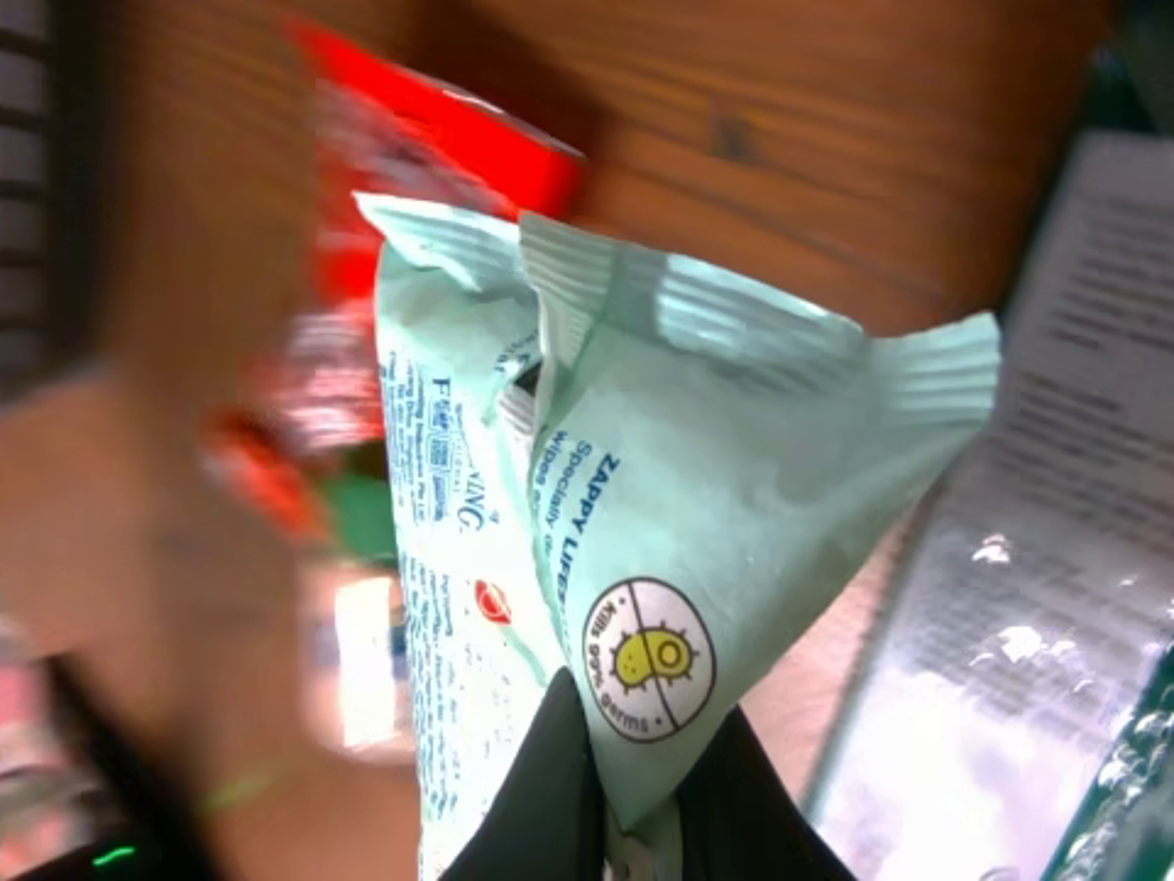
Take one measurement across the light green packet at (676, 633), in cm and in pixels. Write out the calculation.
Actual size ≈ 5.6 cm
Opposite edges: (635, 825), (754, 282)
Size in the image = sqrt((754 - 635)^2 + (825 - 282)^2) = 556 px
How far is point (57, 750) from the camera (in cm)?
55.7
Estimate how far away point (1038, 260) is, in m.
0.163
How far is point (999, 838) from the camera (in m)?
0.171
